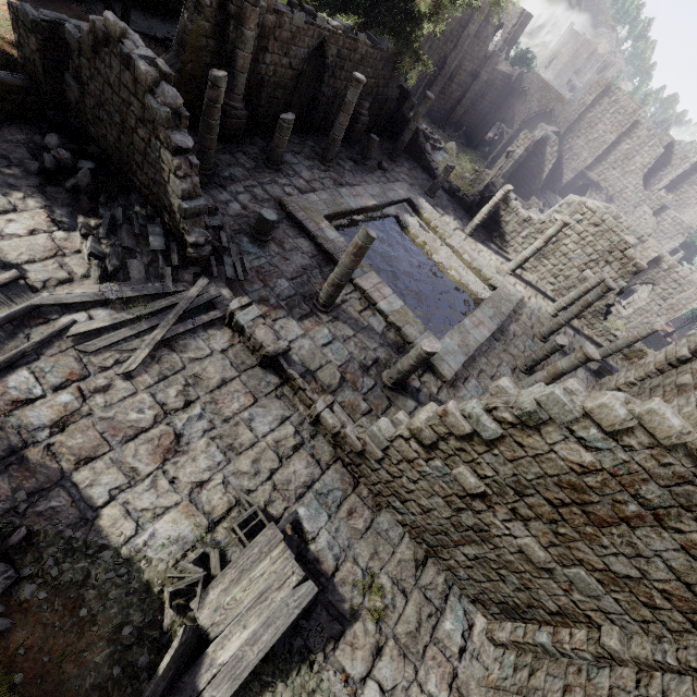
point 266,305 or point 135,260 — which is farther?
point 266,305

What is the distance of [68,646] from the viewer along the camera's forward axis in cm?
521

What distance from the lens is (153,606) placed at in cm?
600

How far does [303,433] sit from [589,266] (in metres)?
20.6

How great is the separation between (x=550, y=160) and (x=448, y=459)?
42116 mm

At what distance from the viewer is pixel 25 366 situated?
705 centimetres

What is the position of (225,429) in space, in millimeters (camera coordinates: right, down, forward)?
(-2892, 1915, 8227)

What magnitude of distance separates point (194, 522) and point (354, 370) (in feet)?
19.5

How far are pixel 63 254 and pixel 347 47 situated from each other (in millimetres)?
15793

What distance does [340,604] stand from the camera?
735 cm

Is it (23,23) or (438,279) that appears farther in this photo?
(438,279)

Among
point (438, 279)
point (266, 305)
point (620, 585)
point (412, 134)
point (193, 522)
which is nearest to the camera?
point (620, 585)

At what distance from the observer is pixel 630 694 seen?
5617 millimetres

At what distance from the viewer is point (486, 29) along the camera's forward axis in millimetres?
37219

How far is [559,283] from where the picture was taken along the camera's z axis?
72.1 ft

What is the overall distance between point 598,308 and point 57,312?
25718 mm

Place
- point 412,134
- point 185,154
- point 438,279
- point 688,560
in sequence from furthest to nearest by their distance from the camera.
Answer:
point 412,134
point 438,279
point 185,154
point 688,560

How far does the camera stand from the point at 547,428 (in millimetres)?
5438

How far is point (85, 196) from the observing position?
9383 millimetres

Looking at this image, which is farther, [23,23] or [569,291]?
[569,291]

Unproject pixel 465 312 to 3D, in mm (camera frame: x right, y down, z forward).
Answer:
(5611, -1749, 16703)

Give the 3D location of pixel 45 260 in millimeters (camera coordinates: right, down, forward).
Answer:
(-7302, -2111, 8391)

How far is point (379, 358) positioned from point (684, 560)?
8315 mm
